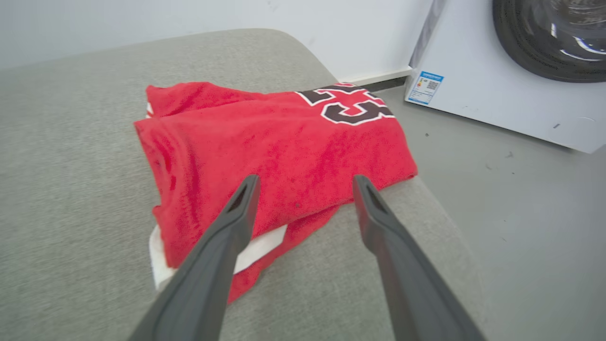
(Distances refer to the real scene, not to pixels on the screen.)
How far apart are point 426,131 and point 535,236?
1.413 feet

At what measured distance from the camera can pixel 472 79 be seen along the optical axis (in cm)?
73.3

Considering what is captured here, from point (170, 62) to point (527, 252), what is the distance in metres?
0.873

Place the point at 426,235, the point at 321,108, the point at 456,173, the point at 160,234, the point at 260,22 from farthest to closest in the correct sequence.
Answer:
the point at 456,173
the point at 260,22
the point at 321,108
the point at 426,235
the point at 160,234

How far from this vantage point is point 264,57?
1.079 feet

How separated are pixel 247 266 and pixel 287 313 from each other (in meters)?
0.037

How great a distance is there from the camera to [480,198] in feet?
2.168

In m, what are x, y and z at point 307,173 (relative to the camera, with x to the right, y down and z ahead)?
(0.004, 0.004, 0.171)

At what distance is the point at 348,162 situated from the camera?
186 millimetres

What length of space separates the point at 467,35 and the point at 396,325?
0.860m

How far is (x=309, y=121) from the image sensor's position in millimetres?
196

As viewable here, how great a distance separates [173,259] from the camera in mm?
125

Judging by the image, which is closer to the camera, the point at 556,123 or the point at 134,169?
the point at 134,169

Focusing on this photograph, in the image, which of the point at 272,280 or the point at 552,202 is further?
the point at 552,202

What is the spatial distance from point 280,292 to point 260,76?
0.806 feet

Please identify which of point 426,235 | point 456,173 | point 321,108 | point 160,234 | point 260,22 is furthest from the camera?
point 456,173

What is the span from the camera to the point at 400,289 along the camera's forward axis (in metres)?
0.061

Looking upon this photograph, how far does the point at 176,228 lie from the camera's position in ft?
0.431

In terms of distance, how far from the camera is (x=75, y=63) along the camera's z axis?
287 millimetres

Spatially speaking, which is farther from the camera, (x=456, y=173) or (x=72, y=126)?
(x=456, y=173)

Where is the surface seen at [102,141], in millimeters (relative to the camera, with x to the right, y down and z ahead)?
(-177, -23, 200)

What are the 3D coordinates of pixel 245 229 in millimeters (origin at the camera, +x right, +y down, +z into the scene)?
(-21, 23, 85)

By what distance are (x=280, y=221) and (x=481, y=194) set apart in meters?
0.751
